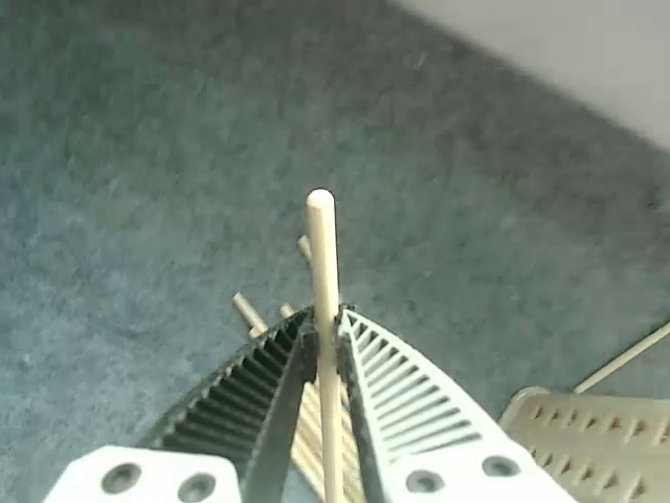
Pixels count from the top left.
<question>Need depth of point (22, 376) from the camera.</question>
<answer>Roughly 27.1cm.</answer>
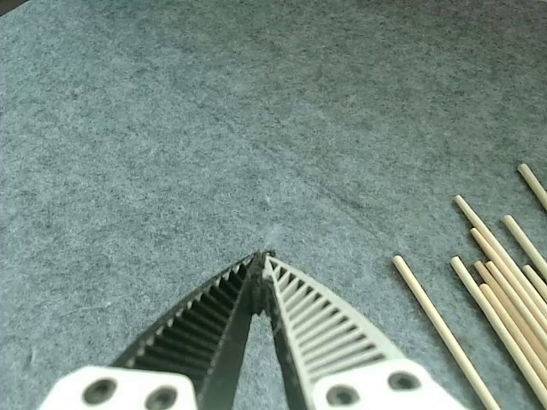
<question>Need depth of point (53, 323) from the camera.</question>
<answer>Roughly 21.0cm.</answer>
